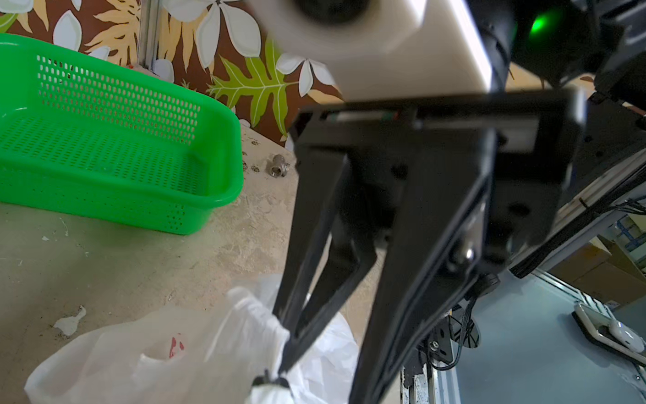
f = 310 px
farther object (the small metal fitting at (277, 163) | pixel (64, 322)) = The small metal fitting at (277, 163)
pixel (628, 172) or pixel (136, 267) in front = Pixel (136, 267)
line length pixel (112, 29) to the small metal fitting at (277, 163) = 46.0 centimetres
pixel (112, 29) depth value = 63.0 centimetres
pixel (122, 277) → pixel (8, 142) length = 26.3 centimetres
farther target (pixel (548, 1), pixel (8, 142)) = Pixel (8, 142)
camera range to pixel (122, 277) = 32.5 centimetres
